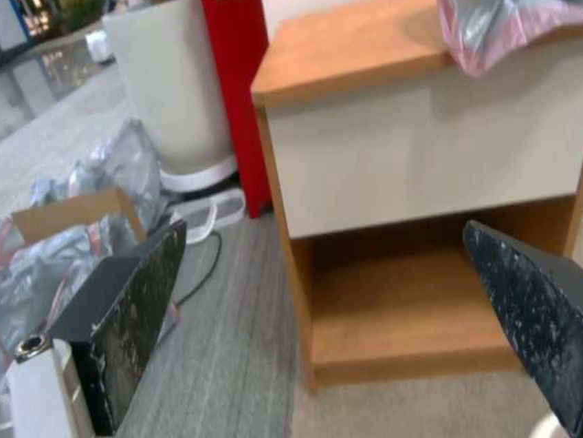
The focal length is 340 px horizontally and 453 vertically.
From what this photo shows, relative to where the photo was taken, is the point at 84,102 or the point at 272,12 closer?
the point at 272,12

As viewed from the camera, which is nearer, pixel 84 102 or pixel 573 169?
pixel 573 169

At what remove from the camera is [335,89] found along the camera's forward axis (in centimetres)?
36.0

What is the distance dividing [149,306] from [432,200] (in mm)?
396

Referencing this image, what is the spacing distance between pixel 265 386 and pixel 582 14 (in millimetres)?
606

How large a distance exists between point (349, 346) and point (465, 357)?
0.190 metres

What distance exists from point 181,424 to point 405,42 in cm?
59.9

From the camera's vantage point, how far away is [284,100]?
36.9 cm

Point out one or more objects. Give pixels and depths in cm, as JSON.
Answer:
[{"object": "bag", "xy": [513, 16], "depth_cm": 29.7}, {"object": "table", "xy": [348, 44], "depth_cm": 42.7}]

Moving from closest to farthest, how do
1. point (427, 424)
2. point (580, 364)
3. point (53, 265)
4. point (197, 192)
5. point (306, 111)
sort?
1. point (580, 364)
2. point (306, 111)
3. point (427, 424)
4. point (53, 265)
5. point (197, 192)

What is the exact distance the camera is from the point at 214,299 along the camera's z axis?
843 mm

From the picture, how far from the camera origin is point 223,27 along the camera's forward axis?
0.830m

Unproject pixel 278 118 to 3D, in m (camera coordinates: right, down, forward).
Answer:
(-0.016, -0.088, 0.391)

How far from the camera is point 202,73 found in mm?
991

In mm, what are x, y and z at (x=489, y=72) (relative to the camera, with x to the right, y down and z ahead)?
(208, -115, 350)

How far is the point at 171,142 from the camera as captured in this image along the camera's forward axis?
3.470ft

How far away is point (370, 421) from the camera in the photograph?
0.565m

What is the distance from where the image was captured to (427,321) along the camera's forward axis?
0.589 metres
